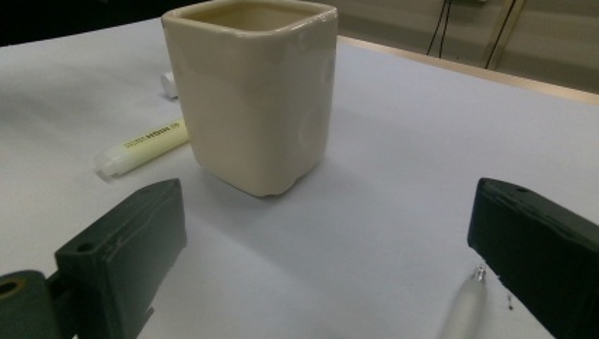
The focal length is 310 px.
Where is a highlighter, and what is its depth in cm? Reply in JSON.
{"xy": [144, 144], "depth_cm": 23.2}
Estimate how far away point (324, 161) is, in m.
0.24
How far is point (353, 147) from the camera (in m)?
0.26
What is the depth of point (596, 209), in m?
0.20
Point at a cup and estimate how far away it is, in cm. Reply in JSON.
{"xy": [254, 91], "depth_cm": 15.3}
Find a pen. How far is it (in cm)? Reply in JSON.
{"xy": [464, 308], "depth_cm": 14.9}
